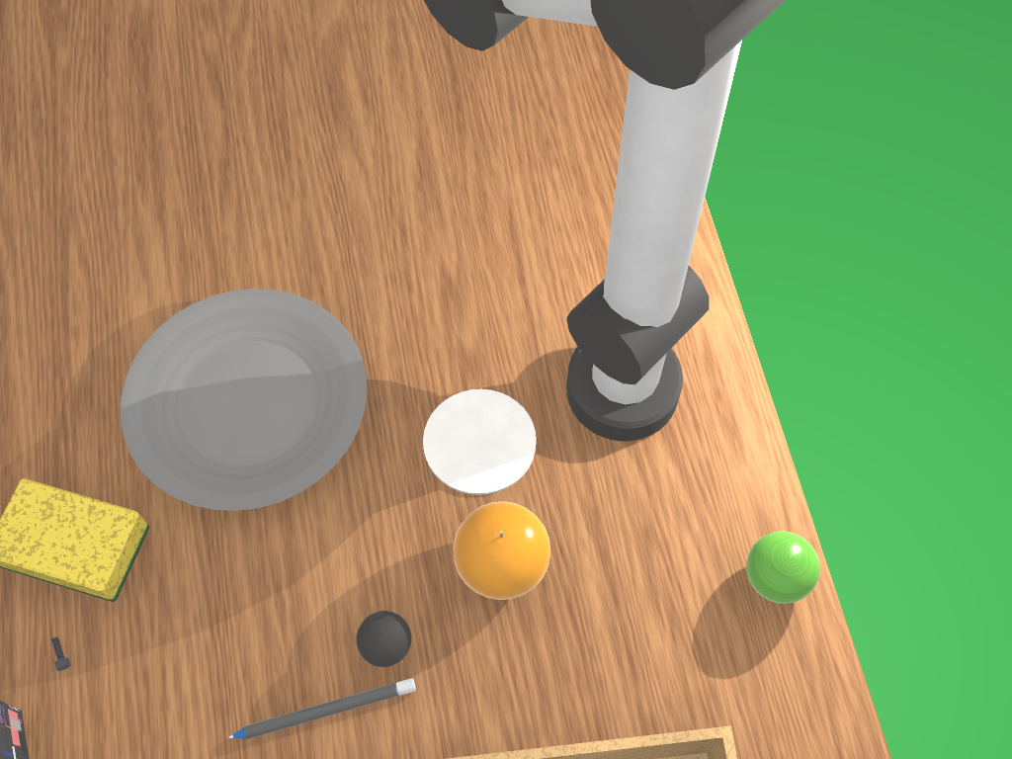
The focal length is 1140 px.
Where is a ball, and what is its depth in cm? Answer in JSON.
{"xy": [783, 567], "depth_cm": 87.5}
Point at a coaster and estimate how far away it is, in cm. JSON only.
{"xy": [479, 442], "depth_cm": 97.8}
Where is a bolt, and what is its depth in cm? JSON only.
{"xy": [59, 654], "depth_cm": 89.4}
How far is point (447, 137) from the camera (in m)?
1.127
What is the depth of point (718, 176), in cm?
202.3
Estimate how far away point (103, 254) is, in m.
1.068
